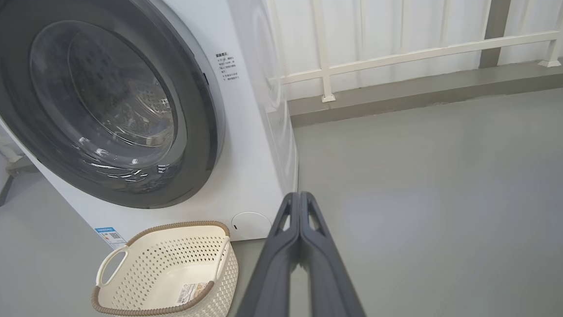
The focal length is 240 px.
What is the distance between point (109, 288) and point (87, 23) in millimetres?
508

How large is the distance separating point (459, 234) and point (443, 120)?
24.05 inches

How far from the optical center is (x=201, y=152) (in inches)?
17.42

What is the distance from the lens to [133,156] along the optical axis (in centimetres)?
55.6

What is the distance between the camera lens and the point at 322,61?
1.109 m

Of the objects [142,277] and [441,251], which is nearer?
[441,251]

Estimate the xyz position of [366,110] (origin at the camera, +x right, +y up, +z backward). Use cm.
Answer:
(42.2, 23.8, -116.8)

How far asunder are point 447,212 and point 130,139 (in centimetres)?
78.7

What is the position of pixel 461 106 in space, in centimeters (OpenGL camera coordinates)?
(81.9, 23.8, -104.5)

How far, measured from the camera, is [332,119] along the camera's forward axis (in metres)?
1.194

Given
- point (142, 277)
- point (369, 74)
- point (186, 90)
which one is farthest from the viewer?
point (369, 74)

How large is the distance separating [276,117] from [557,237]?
2.190 feet

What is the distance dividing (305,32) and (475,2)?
757mm

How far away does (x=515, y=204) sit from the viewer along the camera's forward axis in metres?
0.553

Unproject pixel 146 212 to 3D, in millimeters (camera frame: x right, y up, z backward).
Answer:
(-337, -135, -610)

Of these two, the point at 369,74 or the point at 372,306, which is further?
the point at 369,74

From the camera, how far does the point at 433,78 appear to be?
47.21 inches

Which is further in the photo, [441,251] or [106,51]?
[441,251]

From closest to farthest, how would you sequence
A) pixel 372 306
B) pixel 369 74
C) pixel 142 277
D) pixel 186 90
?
pixel 186 90
pixel 372 306
pixel 142 277
pixel 369 74

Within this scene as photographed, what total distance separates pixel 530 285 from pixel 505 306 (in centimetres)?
7.4

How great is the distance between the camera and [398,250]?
1.767ft

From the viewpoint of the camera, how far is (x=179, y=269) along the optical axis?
640 millimetres

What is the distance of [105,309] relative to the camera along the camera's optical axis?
44.3 centimetres
